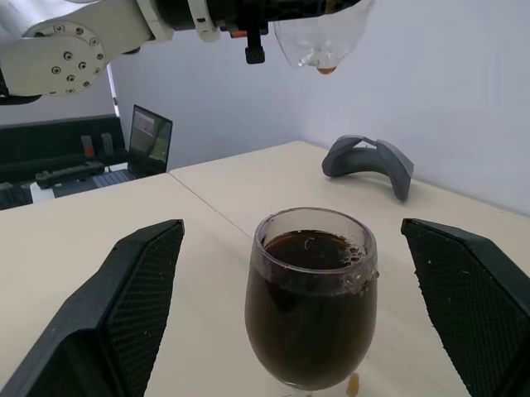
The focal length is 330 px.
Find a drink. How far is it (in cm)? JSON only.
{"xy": [310, 330], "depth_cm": 14.6}
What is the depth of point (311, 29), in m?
0.225
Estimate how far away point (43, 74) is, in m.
0.211
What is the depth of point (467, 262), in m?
0.072
